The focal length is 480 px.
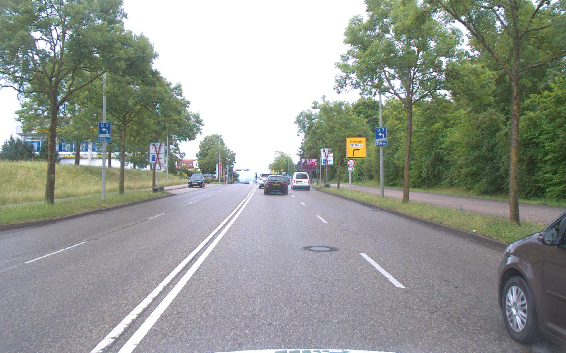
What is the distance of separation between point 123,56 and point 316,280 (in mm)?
14319

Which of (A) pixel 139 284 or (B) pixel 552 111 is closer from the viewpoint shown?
(A) pixel 139 284

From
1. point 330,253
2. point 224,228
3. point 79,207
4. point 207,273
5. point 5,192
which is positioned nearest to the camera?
point 207,273

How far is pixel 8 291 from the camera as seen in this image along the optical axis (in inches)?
255

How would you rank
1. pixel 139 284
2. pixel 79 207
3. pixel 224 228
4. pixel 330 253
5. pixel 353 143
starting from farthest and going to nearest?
pixel 353 143, pixel 79 207, pixel 224 228, pixel 330 253, pixel 139 284

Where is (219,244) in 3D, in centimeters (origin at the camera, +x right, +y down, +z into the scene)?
(-148, 145, 1032)

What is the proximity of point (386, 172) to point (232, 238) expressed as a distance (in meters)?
41.9

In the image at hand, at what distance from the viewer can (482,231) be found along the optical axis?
39.4 feet

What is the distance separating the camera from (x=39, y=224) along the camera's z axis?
53.3 feet

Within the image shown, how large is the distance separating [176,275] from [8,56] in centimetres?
1599

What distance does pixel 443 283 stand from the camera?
6.87 metres

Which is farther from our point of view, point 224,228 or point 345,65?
point 345,65

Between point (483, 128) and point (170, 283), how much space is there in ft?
91.5

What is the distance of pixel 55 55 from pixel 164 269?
605 inches

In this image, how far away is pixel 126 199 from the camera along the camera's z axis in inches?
1078

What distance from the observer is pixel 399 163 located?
47501mm

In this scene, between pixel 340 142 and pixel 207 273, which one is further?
pixel 340 142

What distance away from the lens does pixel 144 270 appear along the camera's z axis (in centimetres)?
766

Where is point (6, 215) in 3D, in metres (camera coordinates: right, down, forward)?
(-9.54, 1.35, 16.12)

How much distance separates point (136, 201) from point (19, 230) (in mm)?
13601

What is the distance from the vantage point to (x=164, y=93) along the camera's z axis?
27623mm

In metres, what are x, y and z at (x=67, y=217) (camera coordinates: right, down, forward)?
(-8.50, 1.61, 18.38)

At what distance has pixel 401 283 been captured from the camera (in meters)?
6.84
